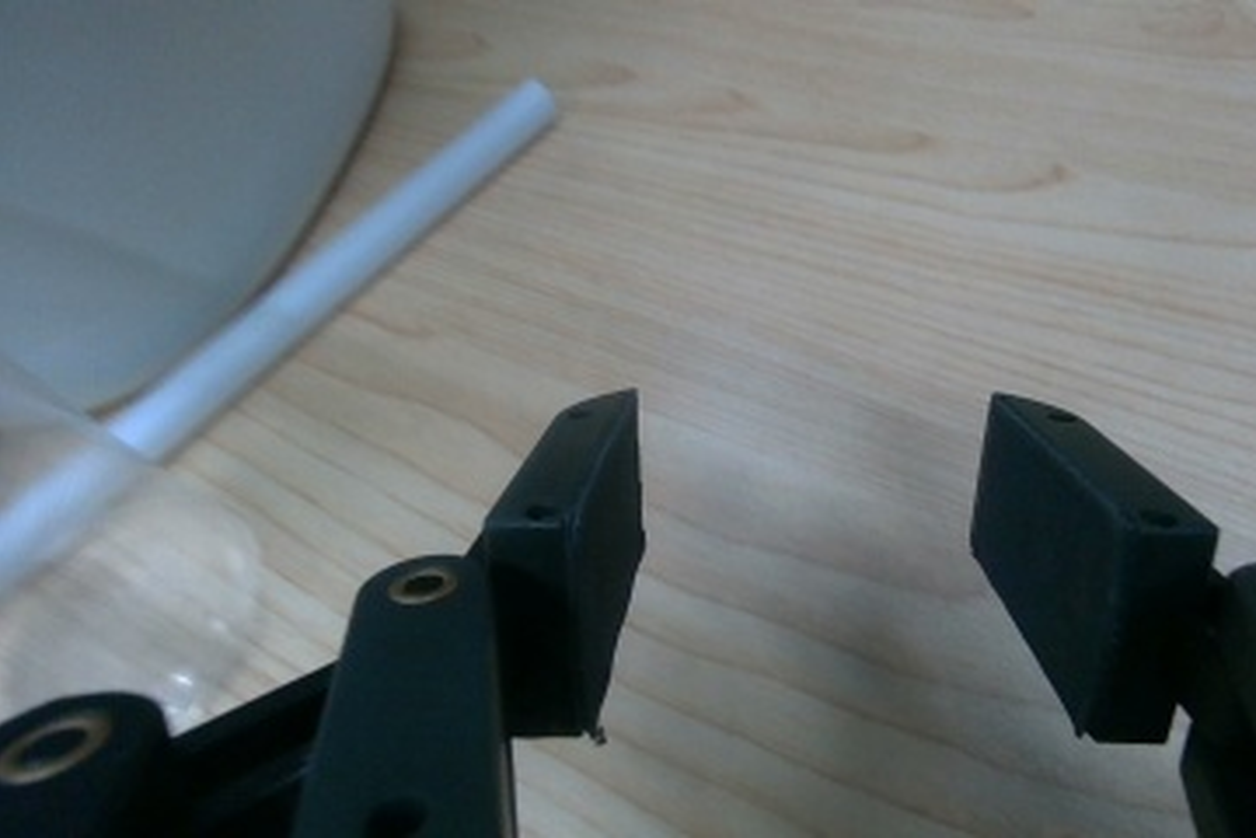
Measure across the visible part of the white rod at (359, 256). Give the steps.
Real size ≈ 12.7 cm
Edge pixels: (131, 446), (550, 98)
Size in the image = √((550 − 131)² + (446 − 98)²) = 545 px
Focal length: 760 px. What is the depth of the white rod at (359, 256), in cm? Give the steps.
Depth = focal length × real size / size in the image = 760 × 12.7 / 545 = 17.7 cm
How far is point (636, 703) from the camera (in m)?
0.128
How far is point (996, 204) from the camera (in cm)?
17.5
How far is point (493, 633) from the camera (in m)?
0.063
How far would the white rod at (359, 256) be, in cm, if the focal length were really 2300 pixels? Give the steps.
Depth = focal length × real size / size in the image = 2300 × 12.7 / 545 = 53.6 cm
